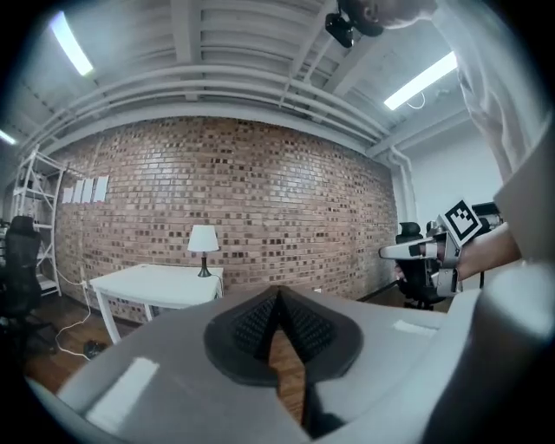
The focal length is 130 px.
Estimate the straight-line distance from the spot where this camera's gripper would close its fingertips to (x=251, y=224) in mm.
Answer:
1142

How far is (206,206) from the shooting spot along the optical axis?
1109mm

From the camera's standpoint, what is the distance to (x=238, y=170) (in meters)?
1.230

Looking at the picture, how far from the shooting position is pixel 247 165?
1.263 meters

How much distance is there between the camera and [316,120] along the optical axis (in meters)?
1.607

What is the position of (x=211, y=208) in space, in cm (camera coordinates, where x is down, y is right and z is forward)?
(-11.8, -60.5, 112.1)

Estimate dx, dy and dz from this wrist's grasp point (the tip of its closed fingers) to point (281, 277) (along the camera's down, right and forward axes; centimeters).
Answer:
(52.0, 3.2, 115.4)

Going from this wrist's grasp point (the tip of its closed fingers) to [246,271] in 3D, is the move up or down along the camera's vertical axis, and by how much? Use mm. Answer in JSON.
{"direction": "down", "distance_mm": 421}

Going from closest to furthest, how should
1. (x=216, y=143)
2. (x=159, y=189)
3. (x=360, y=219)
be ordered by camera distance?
(x=159, y=189) < (x=216, y=143) < (x=360, y=219)

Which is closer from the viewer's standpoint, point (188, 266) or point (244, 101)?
point (188, 266)

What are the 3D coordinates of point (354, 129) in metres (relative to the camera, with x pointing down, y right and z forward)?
(-1.444, 1.204, 1.637)

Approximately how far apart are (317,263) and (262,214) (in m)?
0.823

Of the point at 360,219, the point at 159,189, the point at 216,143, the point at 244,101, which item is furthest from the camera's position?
the point at 360,219

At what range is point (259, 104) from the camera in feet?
4.517

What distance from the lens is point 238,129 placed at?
1268 mm

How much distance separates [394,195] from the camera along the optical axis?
2.163 m

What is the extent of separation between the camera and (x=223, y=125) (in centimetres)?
121.7

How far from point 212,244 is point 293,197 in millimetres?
928

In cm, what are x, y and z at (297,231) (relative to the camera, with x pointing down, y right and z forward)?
(10.2, 20.6, 136.4)

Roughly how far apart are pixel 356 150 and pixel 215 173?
2.186m

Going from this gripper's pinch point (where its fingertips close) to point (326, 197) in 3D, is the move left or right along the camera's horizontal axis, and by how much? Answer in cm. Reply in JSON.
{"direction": "right", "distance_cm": 59.1}

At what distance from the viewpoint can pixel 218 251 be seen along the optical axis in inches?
43.55

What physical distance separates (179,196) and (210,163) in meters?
0.430

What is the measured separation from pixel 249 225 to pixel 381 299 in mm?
2263

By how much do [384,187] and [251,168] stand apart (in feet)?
7.943

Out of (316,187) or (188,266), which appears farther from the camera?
(316,187)
